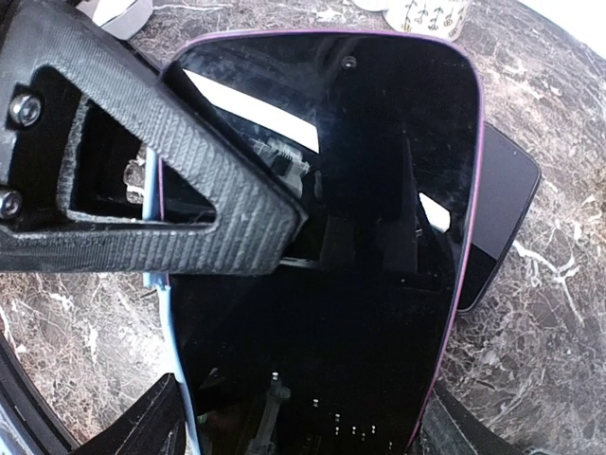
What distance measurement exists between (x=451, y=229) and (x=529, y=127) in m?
0.26

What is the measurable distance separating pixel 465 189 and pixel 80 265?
90 mm

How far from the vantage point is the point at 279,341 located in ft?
0.27

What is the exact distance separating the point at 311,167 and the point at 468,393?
20.0 cm

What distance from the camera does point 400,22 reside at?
0.858 feet

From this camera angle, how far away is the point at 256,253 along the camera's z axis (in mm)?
66

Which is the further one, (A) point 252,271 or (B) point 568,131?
(B) point 568,131

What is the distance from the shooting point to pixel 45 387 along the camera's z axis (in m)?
0.20

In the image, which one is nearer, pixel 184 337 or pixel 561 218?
pixel 184 337

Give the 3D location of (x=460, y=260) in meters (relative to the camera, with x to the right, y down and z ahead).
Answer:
(0.041, 0.008, 0.074)

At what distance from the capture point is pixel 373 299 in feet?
0.25

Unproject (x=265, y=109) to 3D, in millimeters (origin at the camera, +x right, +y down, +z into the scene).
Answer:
(-6, -26, 67)

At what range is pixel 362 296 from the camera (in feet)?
0.25

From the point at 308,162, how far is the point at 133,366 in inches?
8.20

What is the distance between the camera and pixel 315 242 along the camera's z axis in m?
0.07

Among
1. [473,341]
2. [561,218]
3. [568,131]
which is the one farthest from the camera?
[568,131]

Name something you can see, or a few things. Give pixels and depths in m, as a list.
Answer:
- phone (360, 238): 0.075 m

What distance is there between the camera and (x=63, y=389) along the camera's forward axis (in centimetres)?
19.5
